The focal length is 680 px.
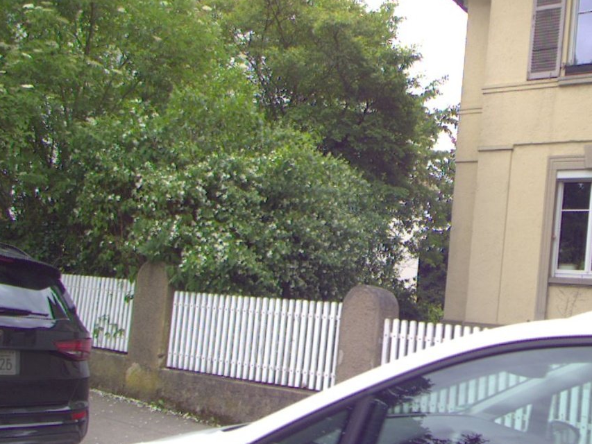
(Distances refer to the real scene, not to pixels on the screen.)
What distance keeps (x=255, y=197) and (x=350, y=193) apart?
1.89 m

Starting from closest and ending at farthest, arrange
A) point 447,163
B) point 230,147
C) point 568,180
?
point 230,147 < point 568,180 < point 447,163

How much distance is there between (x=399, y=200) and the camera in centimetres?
1332

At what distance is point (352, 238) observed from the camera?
28.8 feet

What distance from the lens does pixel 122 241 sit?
8.63 metres

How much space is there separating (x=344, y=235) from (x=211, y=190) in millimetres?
1698

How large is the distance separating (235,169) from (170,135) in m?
1.08

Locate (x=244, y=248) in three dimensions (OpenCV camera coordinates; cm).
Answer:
(-53, 29, 769)

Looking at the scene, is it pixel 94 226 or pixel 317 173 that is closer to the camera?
pixel 317 173

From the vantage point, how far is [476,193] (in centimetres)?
1223

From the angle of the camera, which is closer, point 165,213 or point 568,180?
point 165,213

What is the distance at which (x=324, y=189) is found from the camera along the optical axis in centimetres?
911

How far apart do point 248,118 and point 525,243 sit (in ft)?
18.2

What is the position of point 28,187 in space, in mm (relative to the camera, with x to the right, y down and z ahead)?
(-3441, -390, 9945)

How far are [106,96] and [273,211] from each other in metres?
4.07

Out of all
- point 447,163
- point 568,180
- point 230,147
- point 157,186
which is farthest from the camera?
point 447,163

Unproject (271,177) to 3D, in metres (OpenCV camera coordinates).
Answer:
(-0.25, -0.50, 8.51)

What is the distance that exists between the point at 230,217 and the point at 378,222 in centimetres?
351

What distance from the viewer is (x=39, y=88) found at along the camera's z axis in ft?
29.5

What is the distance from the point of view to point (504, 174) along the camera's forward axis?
11.9 meters

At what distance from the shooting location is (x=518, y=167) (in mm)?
11838

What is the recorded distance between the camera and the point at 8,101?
8.70 metres

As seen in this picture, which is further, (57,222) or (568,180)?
(568,180)
